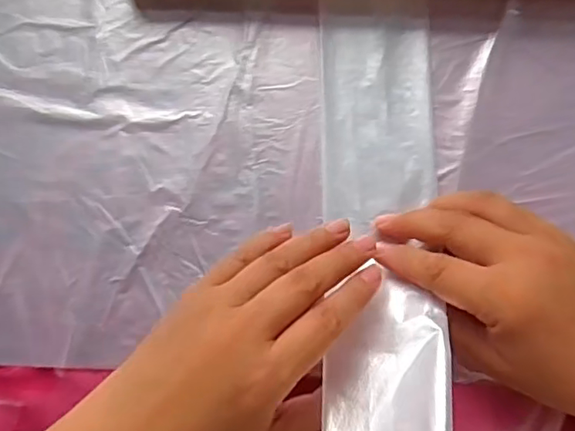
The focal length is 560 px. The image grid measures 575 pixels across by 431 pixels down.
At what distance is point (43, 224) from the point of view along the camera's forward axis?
306mm

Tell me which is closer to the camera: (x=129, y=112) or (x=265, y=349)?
(x=265, y=349)

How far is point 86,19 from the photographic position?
32.0 cm

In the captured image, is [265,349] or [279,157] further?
[279,157]

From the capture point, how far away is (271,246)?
0.267 meters

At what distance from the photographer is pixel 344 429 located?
248 mm

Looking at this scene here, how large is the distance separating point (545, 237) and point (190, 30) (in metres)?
0.218

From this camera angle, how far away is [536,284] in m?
0.228

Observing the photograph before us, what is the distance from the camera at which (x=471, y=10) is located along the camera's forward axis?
310 mm

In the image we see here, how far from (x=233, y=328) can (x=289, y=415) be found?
0.056 metres

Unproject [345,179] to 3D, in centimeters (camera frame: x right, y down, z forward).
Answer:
(3.2, -2.0, 30.2)

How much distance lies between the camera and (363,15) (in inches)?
12.30

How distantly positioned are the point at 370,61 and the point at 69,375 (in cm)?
23.4

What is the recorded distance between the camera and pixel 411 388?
24.2 cm

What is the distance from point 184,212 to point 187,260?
26 millimetres

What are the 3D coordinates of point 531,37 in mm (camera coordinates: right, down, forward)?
(139, -102, 306)

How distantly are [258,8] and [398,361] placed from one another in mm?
205

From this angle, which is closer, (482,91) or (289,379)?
(289,379)

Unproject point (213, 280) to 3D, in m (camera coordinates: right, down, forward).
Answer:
(-0.034, 0.030, 0.260)

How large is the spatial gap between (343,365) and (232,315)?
0.061 meters

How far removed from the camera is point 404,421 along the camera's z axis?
235 mm
